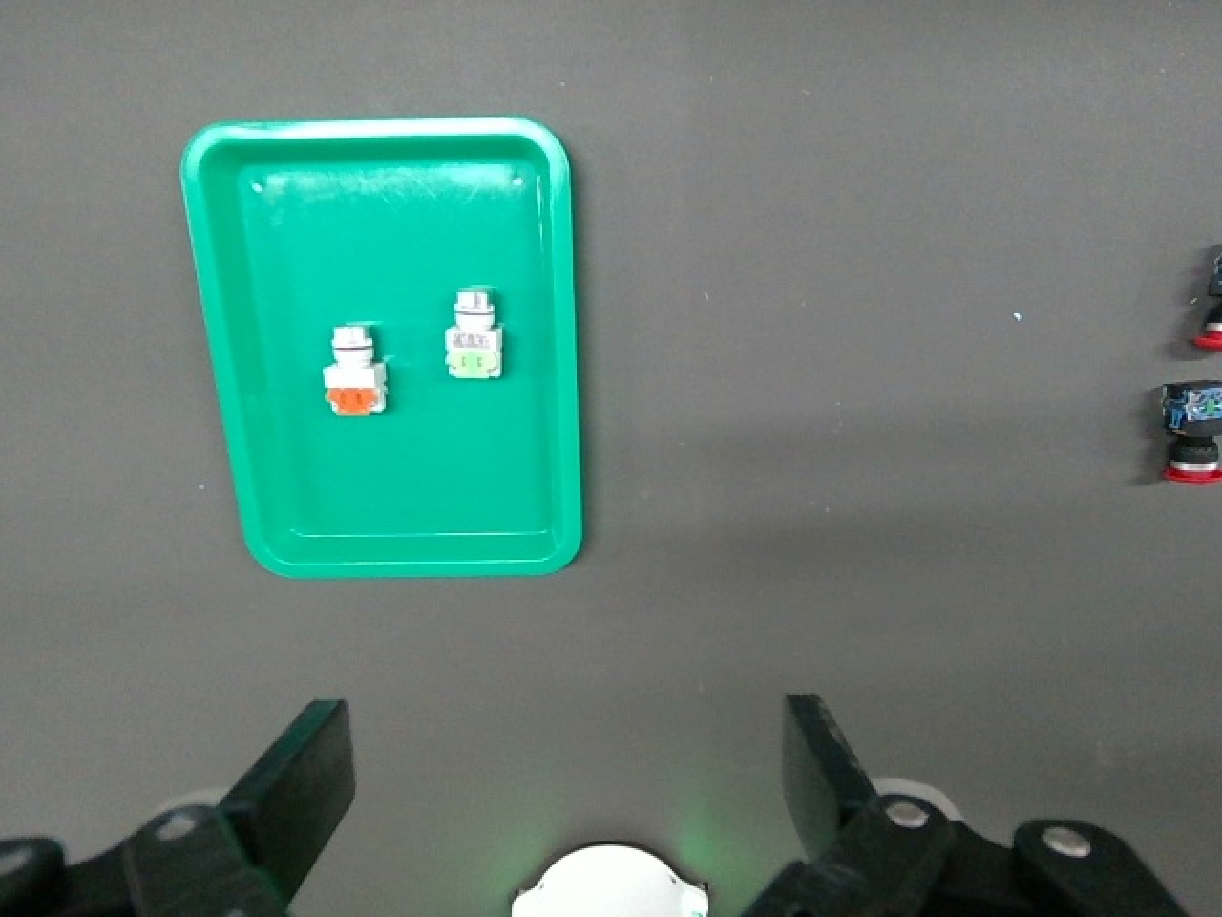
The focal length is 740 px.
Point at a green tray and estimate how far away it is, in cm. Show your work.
Pixel: (329, 224)
Edge pixels: (374, 120), (389, 575)
Span in pixels = √((389 − 374)² + (575 − 120)²) = 455 px
Actual span ≈ 33.1 cm
Distance from the camera = focal length × actual span ÷ span in pixels = 740 × 33.1 ÷ 455 = 53.8 cm
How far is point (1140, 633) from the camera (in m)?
0.629
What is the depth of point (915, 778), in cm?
67.4
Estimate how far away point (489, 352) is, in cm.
53.1
